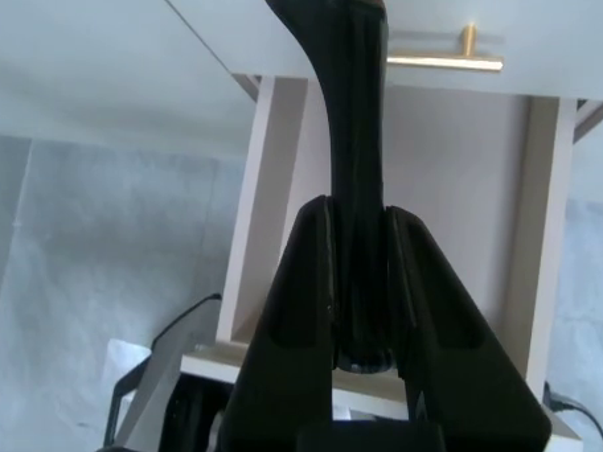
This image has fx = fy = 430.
At what distance from the camera does the spot at x=53, y=23 appear?
[a] 95.0 centimetres [b] 46.8 centimetres
[b]
How far away from the viewer does the spot at x=130, y=358 sit?
[a] 60.4 centimetres [b] 116.7 centimetres
[b]
Is the spot at x=25, y=377 further away from the camera than the spot at x=134, y=94?
[a] No [b] Yes
[b]
Please report the distance between the lens and the spot at x=54, y=418.
[a] 119.8 centimetres [b] 57.8 centimetres
[a]
depth of the spot at x=135, y=283
[a] 118.0 centimetres [b] 71.3 centimetres [c] 195.3 centimetres
[a]
Distance of the spot at x=233, y=29 from the lens?
[a] 90.6 centimetres [b] 41.9 centimetres
[b]
